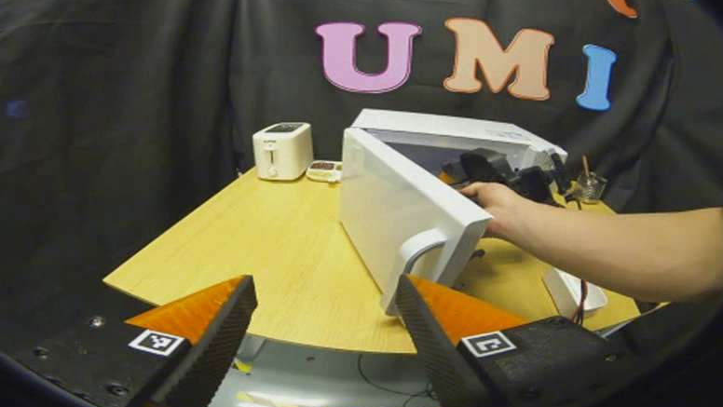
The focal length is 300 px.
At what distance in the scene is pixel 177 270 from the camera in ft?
1.331

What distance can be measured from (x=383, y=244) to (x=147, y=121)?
26.82 inches

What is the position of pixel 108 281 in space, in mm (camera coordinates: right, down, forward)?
(-394, 160, 334)

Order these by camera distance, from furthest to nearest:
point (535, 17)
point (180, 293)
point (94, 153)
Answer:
point (535, 17) → point (94, 153) → point (180, 293)

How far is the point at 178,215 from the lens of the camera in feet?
2.641

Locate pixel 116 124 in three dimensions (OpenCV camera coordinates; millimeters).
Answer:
(-577, -198, 506)

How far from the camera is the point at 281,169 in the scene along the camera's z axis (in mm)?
758

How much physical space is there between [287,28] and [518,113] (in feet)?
2.567

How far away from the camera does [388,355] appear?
0.334m

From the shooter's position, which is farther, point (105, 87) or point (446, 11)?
point (446, 11)

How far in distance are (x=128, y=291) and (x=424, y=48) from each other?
0.947 metres

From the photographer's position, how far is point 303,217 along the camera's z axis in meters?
0.622

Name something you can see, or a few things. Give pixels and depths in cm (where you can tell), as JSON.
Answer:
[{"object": "wooden table", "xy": [262, 251], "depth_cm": 49.4}, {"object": "small glass", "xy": [589, 186]}, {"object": "white toaster", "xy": [281, 151], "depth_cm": 72.2}]

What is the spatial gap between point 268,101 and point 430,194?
0.799m

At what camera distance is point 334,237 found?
22.34 inches

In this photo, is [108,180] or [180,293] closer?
[180,293]

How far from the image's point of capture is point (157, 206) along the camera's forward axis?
71.4cm

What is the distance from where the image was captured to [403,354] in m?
0.329
